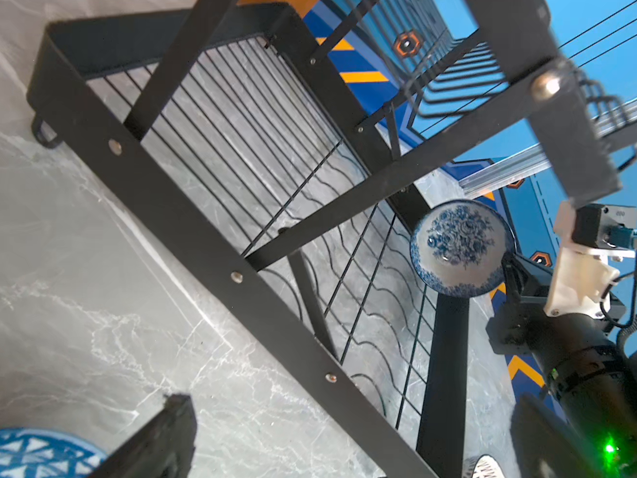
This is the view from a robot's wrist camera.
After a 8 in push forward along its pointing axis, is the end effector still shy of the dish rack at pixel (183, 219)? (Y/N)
N.
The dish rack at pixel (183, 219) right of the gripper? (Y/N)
N.
